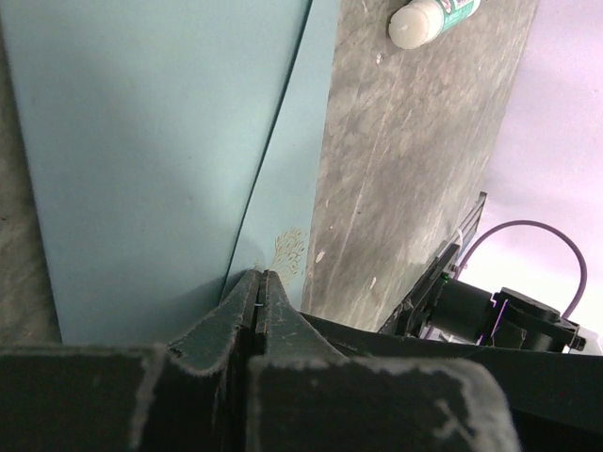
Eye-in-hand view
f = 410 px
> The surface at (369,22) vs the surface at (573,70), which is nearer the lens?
Looking at the surface at (369,22) and the surface at (573,70), what sits nearer the lens is the surface at (369,22).
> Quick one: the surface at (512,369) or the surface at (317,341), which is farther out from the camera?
Between the surface at (317,341) and the surface at (512,369), the one lying at greater depth is the surface at (512,369).
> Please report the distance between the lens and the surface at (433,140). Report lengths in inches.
The distance from the camera to the surface at (433,140) comes out to 12.3 in.
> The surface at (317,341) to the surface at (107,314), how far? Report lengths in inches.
The distance from the surface at (317,341) to the surface at (107,314) is 2.2 in.
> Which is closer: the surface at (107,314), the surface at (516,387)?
Out of the surface at (107,314) and the surface at (516,387), closest to the camera is the surface at (107,314).
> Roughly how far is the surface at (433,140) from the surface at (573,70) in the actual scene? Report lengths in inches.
The surface at (433,140) and the surface at (573,70) are 16.5 in apart.
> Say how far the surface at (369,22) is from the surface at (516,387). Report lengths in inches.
Measured in 3D, the distance from the surface at (369,22) to the surface at (516,387) is 5.6 in.
